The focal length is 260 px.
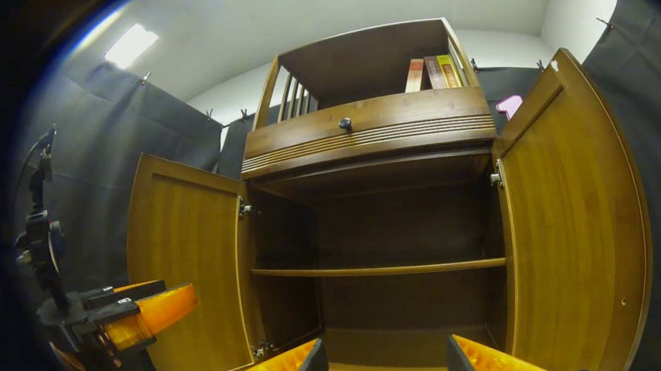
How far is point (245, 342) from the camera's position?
0.441 metres

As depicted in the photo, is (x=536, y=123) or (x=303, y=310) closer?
(x=536, y=123)

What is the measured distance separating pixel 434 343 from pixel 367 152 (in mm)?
636

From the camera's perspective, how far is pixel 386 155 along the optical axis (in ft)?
1.586

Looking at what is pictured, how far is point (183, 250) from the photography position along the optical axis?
406 millimetres

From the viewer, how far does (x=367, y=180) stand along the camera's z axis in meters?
0.638

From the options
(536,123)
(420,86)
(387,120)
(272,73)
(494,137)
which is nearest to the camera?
(536,123)

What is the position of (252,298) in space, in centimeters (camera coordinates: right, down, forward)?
(-19.6, 28.9, 52.0)

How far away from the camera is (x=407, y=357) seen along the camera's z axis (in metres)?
0.503

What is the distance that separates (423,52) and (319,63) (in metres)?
0.392

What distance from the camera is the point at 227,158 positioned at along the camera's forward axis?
1.473 m

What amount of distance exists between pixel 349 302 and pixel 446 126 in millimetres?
700

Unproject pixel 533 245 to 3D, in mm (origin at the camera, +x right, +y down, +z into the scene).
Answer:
(260, 80, 241)

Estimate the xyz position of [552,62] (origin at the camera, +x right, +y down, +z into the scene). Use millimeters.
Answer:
(199, -155, 144)

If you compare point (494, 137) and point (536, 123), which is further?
point (494, 137)

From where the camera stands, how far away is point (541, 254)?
0.214 metres

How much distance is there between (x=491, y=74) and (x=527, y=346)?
126.3cm

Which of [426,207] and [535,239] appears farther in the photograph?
[426,207]

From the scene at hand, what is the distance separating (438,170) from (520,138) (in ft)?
0.911

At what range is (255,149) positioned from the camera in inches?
24.77

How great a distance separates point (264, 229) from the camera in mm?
638

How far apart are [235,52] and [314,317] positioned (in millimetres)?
2657

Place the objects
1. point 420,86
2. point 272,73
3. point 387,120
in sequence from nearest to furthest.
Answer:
point 387,120
point 420,86
point 272,73
